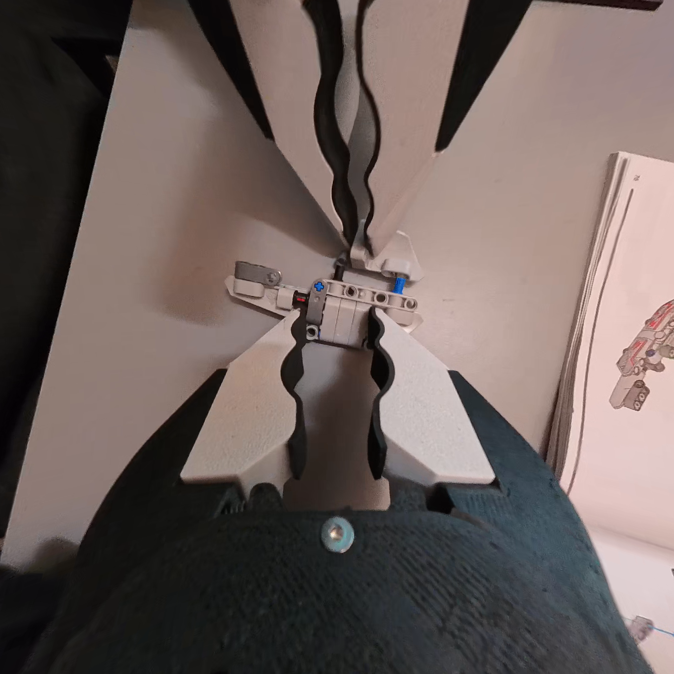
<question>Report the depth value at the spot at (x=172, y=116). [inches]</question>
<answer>6.8 in</answer>
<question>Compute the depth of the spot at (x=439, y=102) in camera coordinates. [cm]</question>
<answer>8.0 cm</answer>
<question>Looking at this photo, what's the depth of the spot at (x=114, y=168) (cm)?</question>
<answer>17.3 cm</answer>
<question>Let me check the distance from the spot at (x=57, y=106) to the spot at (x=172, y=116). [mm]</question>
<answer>72 mm</answer>
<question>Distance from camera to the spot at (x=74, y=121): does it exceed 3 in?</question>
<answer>yep</answer>
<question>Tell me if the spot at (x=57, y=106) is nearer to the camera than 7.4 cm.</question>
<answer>nope</answer>
